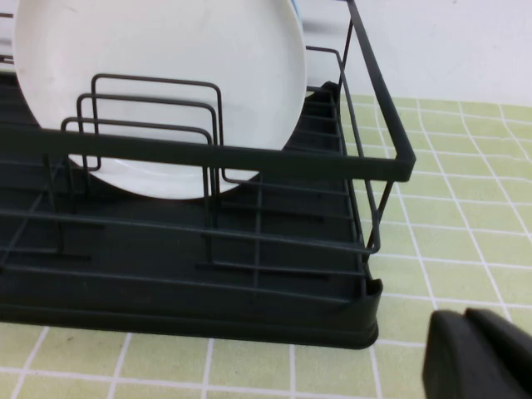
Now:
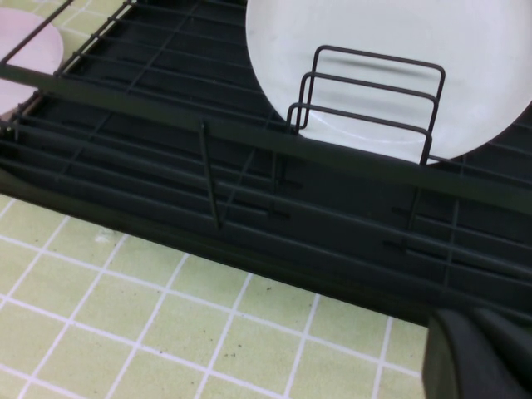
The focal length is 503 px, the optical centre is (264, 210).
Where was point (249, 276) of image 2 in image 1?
[46, 329]
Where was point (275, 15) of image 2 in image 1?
[48, 53]
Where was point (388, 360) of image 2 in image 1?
[212, 382]
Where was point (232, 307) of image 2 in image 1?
[23, 366]
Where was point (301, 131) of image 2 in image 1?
[94, 173]
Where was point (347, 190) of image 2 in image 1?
[153, 224]
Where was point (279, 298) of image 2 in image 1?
[83, 345]
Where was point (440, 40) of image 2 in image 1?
[213, 67]
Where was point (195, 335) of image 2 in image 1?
out of view
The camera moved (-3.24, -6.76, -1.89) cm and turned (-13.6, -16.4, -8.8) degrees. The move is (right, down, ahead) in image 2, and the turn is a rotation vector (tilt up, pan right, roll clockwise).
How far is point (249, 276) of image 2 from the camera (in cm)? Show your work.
In image 1: (46, 329)
Lens distortion: small
Corrected for the turn = (46, 329) rotated by (13.6, 16.4, 8.8) degrees = (199, 182)
Disparity in y = 182 - 276 = -94 px
Pixels from centre = 182 - 210 = -28 px
Depth = (focal length * move down - pixels from centre * move ahead) / disparity = (503 * (-6.76) - (-28) * (-1.89)) / (-94) = (-3400.28 - 52.92) / (-94) = -3453.2 / (-94) = 36.7 cm
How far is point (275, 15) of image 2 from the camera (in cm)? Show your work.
In image 1: (48, 53)
Lens distortion: small
Corrected for the turn = (48, 53) rotated by (13.6, 16.4, 8.8) degrees = (225, -96)
Disparity in y = -96 - 15 = -111 px
Pixels from centre = -96 - 210 = -306 px
Depth = (focal length * move down - pixels from centre * move ahead) / disparity = (503 * (-6.76) - (-306) * (-1.89)) / (-111) = (-3400.28 - 578.34) / (-111) = -3978.62 / (-111) = 35.8 cm
